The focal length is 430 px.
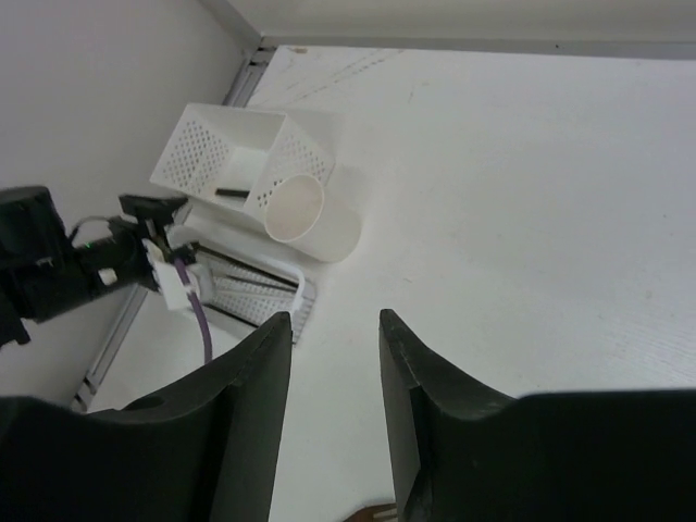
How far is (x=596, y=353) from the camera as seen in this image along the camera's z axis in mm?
333

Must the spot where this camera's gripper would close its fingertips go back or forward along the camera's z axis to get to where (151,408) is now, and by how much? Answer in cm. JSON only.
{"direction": "back", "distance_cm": 8.1}

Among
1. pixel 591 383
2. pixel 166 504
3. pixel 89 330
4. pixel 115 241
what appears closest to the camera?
pixel 166 504

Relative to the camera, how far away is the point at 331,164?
535mm

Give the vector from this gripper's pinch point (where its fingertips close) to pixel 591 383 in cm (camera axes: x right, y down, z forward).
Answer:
(19.2, 7.3, 18.0)

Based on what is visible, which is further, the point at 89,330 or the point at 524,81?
the point at 89,330

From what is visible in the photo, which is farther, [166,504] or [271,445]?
[271,445]

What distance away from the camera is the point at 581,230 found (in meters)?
0.368

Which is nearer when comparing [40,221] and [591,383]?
[591,383]

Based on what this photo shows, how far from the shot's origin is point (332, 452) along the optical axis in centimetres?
42.1

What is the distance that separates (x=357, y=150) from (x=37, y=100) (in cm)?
45.4

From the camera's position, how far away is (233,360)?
0.098 meters

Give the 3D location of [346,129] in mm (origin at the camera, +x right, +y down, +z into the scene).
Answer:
(-5, -172, 550)

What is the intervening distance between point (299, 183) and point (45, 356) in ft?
1.852

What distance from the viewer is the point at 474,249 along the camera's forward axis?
41.2cm

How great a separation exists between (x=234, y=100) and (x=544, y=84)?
1.657 ft

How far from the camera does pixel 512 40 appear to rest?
0.470m

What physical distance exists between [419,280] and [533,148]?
0.553 feet

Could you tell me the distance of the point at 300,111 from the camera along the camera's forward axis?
0.609 meters

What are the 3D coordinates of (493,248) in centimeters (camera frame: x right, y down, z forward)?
(13.4, -1.5, 40.3)

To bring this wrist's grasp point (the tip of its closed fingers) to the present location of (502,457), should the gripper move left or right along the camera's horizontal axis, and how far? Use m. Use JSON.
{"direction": "right", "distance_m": 0.018}

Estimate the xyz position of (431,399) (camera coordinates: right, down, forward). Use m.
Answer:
(0.014, 0.023, 0.072)

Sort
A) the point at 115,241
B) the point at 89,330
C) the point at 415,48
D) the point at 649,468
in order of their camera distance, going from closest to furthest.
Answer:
1. the point at 649,468
2. the point at 115,241
3. the point at 415,48
4. the point at 89,330

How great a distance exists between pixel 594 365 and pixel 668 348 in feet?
0.166

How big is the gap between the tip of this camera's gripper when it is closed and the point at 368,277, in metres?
0.315

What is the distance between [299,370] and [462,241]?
0.221m

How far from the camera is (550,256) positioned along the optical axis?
0.374 m
